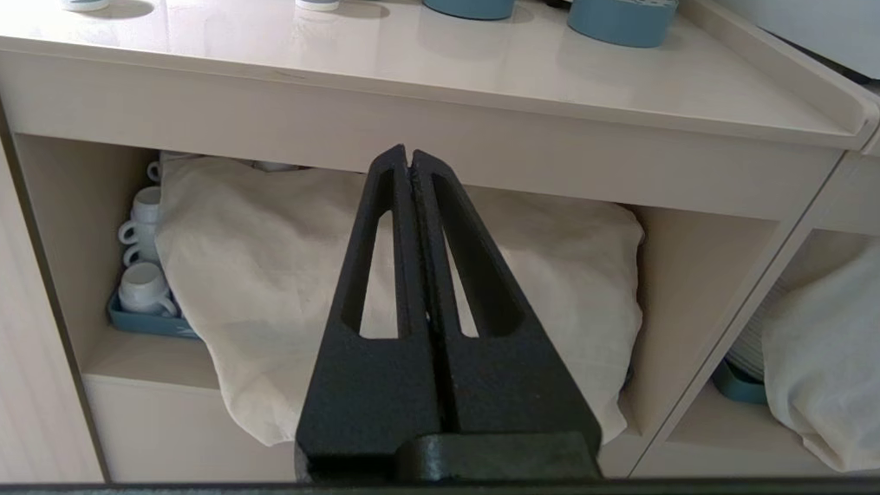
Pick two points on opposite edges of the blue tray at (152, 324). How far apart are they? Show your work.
Actual span ~ 12.4 cm
Edge pixels: (108, 307), (184, 337)
Span in the image = sqrt((184 - 108)**2 + (337 - 307)**2) = 82 px
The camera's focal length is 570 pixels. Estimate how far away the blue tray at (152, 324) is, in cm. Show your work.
Distance = focal length * actual span / span in the image = 570 * 12.4 / 82 = 86.2 cm
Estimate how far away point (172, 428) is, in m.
0.865
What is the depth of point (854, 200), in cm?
55.2
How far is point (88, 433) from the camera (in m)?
0.863
